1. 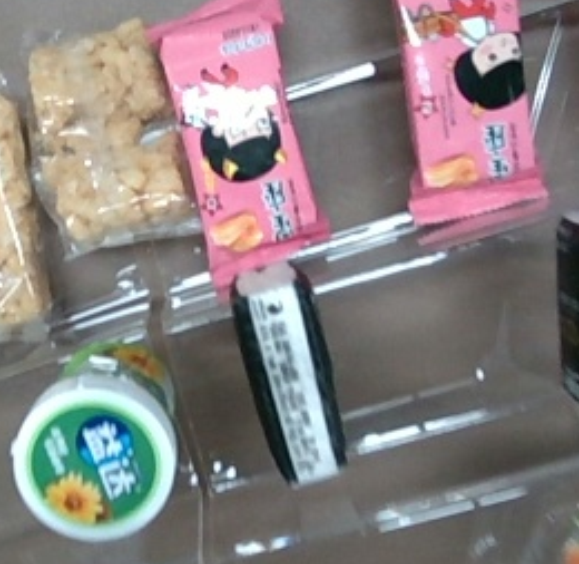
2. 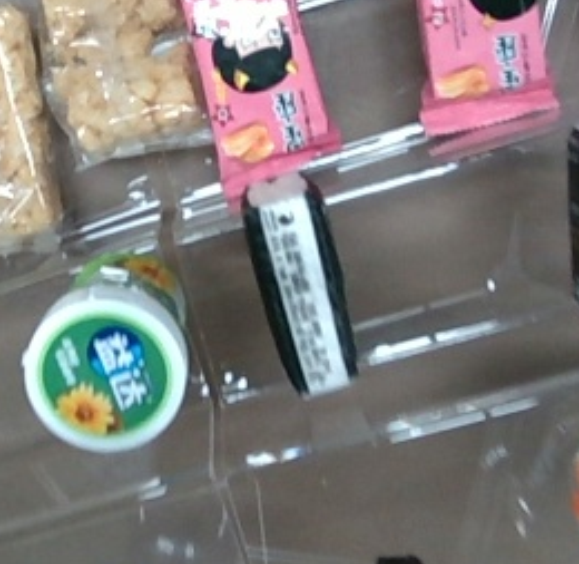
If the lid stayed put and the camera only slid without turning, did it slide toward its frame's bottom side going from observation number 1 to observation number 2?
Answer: yes
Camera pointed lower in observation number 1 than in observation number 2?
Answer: no
